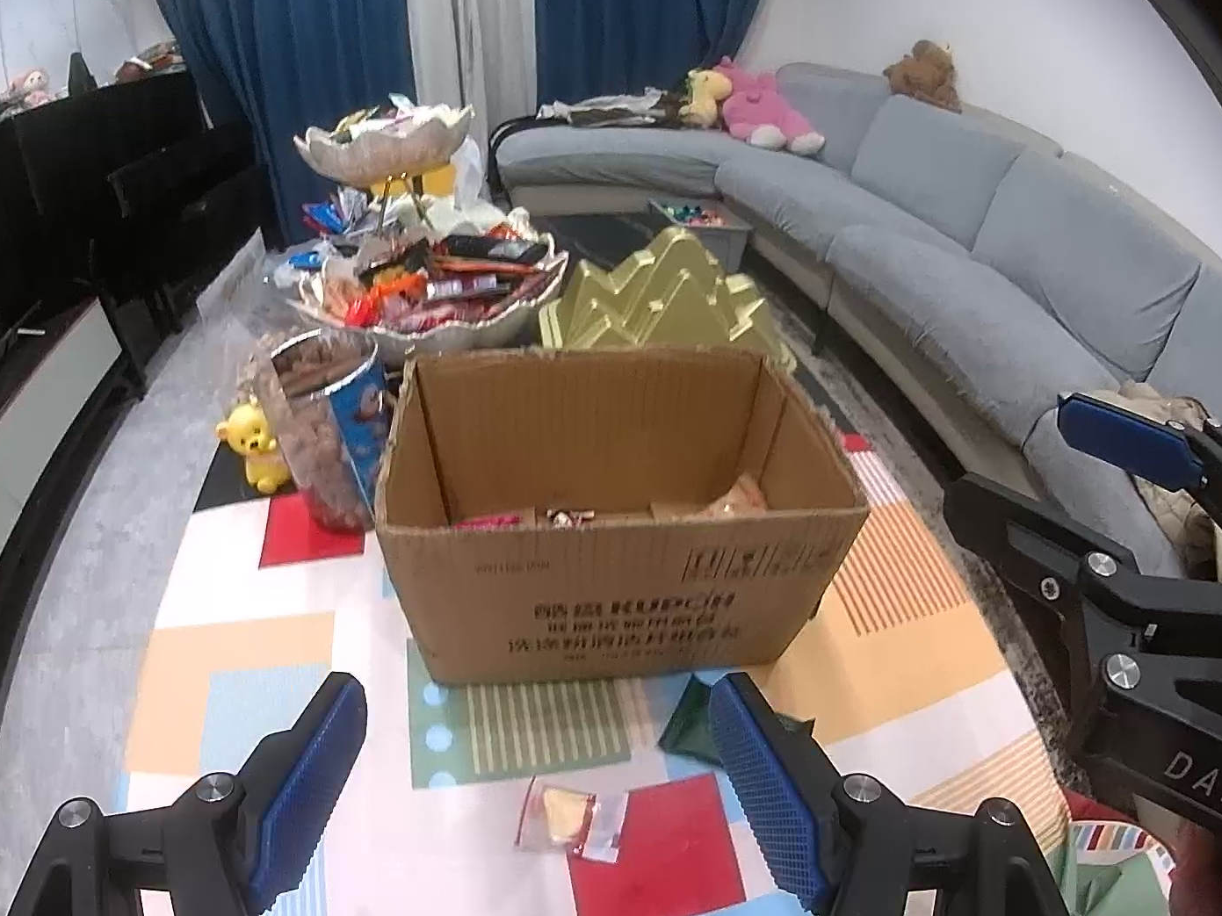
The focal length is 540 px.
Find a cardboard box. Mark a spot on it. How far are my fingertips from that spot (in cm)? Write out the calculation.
Where the fingertips would meet: pixel (536, 678), depth ≈ 13.1 cm
Cardboard box: pixel (622, 592), depth ≈ 25.6 cm
Forward = object depth − fingertip depth = 25.6 − 13.1 = 12.5 cm
Right of the fingertips ≈ 4.1 cm
Down from the fingertips ≈ -0.8 cm
Total distance = √(forward² + right² + down²) = √(12.5² + 4.1² + (-0.8)²) = 13.2 cm
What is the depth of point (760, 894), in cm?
24.3
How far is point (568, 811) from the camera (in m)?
0.278
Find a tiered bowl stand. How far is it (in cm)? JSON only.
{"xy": [437, 291], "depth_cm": 45.5}
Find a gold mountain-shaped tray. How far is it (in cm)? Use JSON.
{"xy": [662, 300], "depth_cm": 37.0}
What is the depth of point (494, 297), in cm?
46.1
